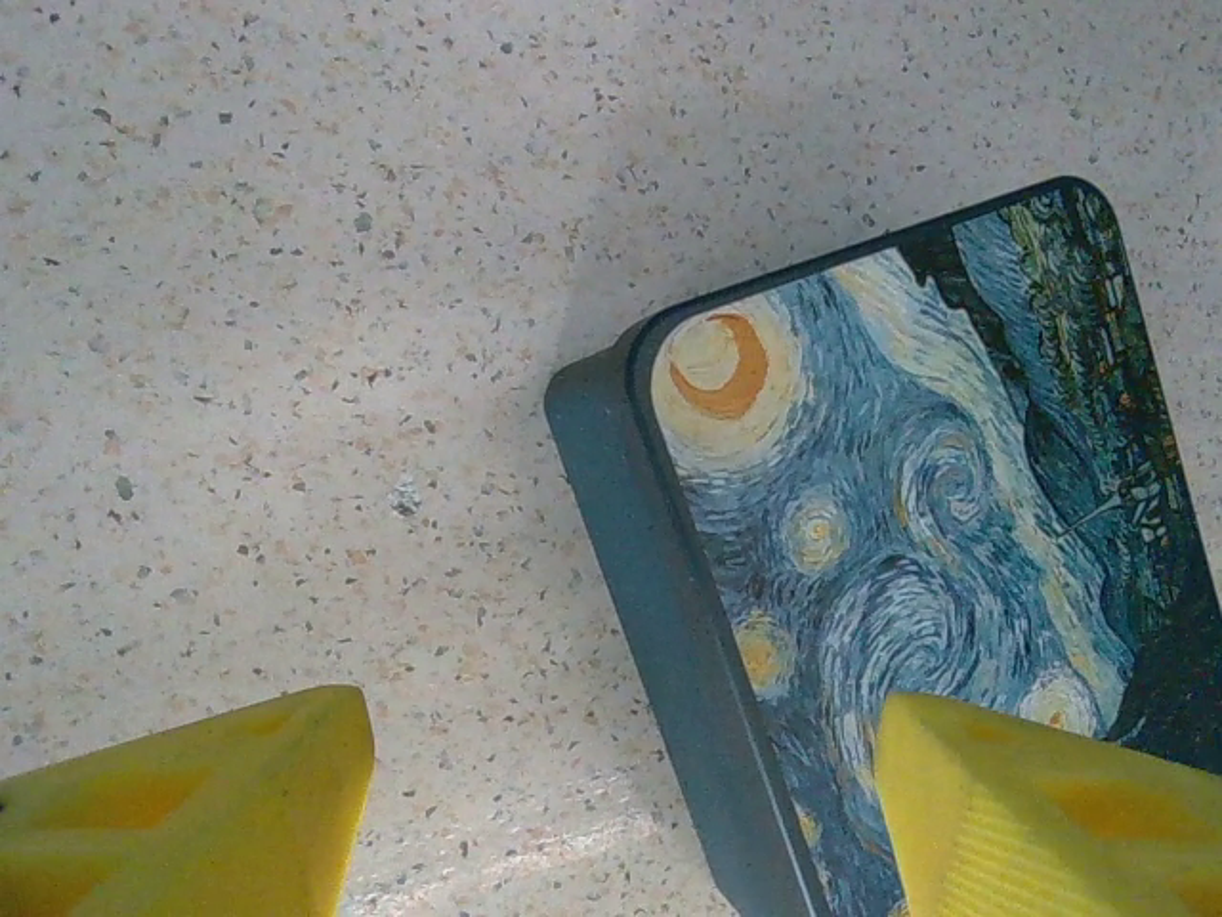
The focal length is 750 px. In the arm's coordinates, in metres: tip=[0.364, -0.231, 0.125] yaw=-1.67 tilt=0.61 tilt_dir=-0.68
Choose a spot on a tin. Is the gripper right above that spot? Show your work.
Tin: pixel (917, 537)
Going straight down, the gripper lands at: (475, 596)
Error right in the picture ≈ 0.079 m
Error up in the picture ≈ 0.019 m
Picture right, in the arm's axes = (cos(yaw), sin(yaw)) = (cos(-1.67), sin(-1.67)) = (-0.099, -0.995)
Picture up, in the arm's axes = (-sin(yaw), cos(yaw)) = (0.995, -0.099)
Move = error right × picture right + error up × picture up = 0.079 × (-0.099, -0.995) + 0.019 × (0.995, -0.099) = (0.011, -0.080) m
Goal = tip + move = (0.364, -0.231) + (0.011, -0.080) = (0.375, -0.311) m
Distance to move = √(0.011² + (-0.080)²) = 0.081 m
Lined up (within 0.02 m)? 0.081 ≥ 0.02, so no
